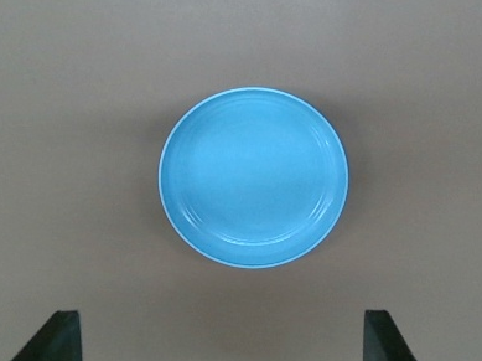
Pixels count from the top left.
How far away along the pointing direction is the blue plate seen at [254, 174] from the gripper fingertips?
35.4 cm along the approach axis.

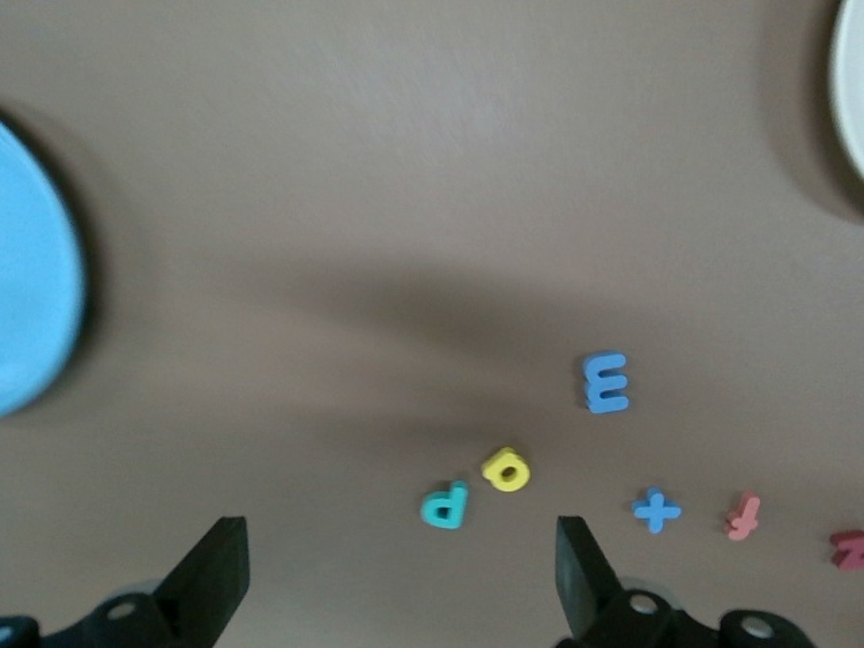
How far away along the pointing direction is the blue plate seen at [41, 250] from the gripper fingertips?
13.6 cm along the approach axis.

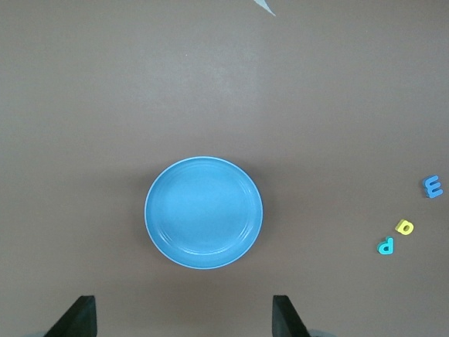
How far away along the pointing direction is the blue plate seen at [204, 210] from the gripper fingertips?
35.4 cm along the approach axis.

